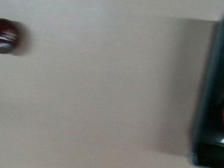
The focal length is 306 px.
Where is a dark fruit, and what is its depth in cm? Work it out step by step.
Pixel: (2, 36)
Edge pixels: (2, 19), (2, 53)
Size in the image = 53 - 19 = 34 px
True size ≈ 5.8 cm
Distance = focal length · true size / size in the image = 306 · 5.8 / 34 = 52.2 cm
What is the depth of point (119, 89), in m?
0.565
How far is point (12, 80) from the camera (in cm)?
57.4
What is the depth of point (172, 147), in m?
0.582
